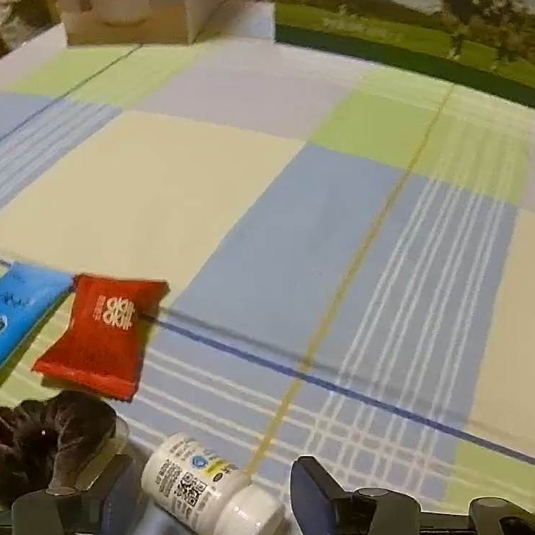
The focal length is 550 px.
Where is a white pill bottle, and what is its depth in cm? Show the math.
Location: (206, 493)
Opposite edges: (188, 526), (233, 466)
Size in pixels = √((233 − 188)² + (526 − 466)²) = 75 px
Real size ≈ 2.6 cm
Distance = focal length × real size / size in pixels = 550 × 2.6 / 75 = 19.1 cm
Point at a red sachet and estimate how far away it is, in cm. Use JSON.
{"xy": [98, 355], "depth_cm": 23.4}
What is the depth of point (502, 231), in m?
0.282
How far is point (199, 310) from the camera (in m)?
0.260
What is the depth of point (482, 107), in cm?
37.4
